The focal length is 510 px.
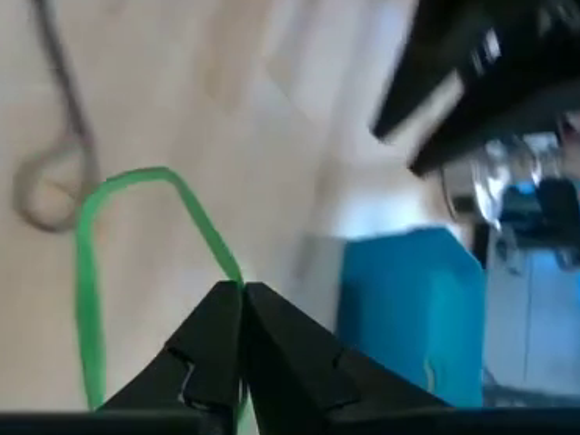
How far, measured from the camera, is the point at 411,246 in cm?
36.0

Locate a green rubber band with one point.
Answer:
[86,282]

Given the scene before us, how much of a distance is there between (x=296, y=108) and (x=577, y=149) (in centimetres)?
35.4

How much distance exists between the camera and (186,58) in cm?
25.5

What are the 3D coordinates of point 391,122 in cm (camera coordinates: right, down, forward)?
(4.0, -3.8, 21.6)

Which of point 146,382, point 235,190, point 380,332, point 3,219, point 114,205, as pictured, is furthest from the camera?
point 380,332

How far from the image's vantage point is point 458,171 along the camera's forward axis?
0.582 m

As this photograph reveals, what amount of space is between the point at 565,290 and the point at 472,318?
484.2 centimetres

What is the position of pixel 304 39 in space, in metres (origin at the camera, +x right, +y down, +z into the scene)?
(0.008, -0.122, 0.356)

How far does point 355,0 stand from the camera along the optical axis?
427 mm

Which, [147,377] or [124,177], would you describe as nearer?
[147,377]

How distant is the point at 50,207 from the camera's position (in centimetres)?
18.6

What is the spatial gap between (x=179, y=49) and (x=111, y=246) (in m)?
0.107

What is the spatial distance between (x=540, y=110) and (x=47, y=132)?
19.3cm

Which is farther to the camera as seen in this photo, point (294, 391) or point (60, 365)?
point (60, 365)

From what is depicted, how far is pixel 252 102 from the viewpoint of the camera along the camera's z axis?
0.989ft

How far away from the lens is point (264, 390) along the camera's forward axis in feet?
0.291

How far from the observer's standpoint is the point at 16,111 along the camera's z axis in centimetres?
17.5
